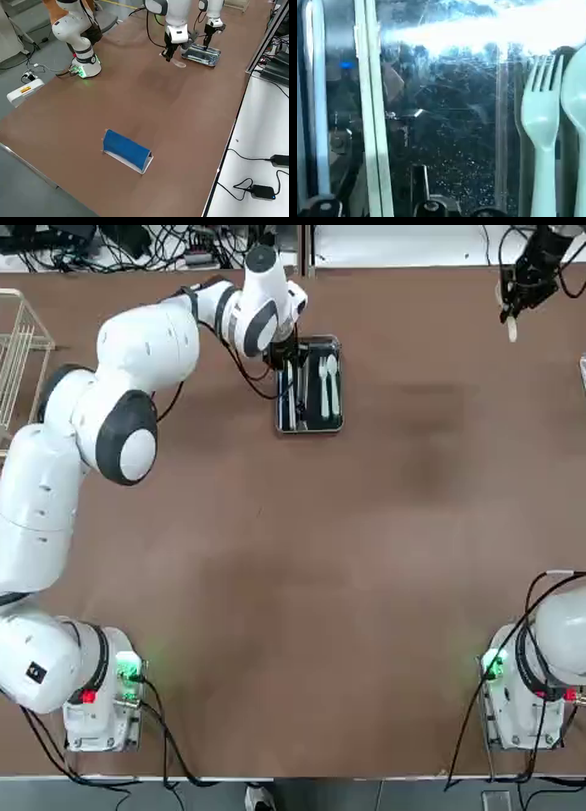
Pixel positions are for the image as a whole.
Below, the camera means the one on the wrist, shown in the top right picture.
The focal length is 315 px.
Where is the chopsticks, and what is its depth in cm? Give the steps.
Location: (372, 91)
Endpoints: (363, 127), (385, 126)
Span in pixels = √((385 - 363)² + (127 - 126)²) = 22 px
Real span ≈ 1.2 cm
Depth = focal length × real span / span in pixels = 315 × 1.2 / 22 = 17.2 cm
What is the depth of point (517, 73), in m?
0.195
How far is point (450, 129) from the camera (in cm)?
19.1
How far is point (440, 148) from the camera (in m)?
0.190
